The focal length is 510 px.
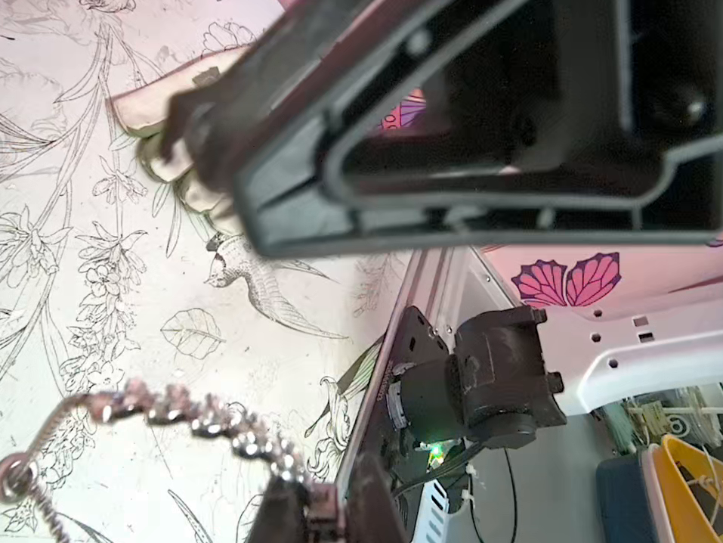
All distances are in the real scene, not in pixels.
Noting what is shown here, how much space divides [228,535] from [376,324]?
0.23 meters

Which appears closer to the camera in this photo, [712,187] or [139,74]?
[712,187]

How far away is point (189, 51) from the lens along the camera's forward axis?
43.3 centimetres

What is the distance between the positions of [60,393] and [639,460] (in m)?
0.70

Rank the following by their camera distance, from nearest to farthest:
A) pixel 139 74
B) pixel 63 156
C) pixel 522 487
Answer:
pixel 63 156
pixel 139 74
pixel 522 487

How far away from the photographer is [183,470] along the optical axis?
0.32m

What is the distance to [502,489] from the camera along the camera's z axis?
0.58m

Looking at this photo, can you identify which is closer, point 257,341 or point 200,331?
point 200,331

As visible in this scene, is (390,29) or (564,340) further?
(564,340)

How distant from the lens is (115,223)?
331mm

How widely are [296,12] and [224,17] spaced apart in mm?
458

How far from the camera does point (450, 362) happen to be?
45.5 centimetres

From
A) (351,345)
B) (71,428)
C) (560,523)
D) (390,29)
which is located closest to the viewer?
(390,29)

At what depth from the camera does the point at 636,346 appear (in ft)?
1.24

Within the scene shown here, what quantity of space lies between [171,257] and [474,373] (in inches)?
9.54

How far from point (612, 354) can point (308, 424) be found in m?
0.23

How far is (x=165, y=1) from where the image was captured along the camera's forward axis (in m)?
0.43

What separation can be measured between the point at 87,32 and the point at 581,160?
394 mm

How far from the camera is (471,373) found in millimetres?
416

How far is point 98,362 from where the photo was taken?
299 millimetres

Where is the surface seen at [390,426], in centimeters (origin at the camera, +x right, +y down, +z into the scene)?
(2.2, 12.1, 46.3)

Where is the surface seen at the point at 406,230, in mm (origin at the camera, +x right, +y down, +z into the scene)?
(7, -6, 80)

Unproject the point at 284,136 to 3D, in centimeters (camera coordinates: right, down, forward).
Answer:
(-1.1, -1.7, 6.6)
